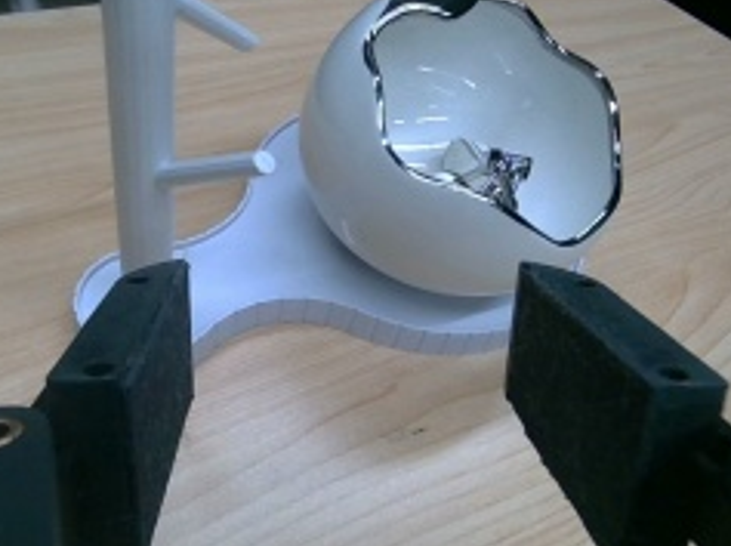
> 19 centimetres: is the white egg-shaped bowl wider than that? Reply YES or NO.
NO
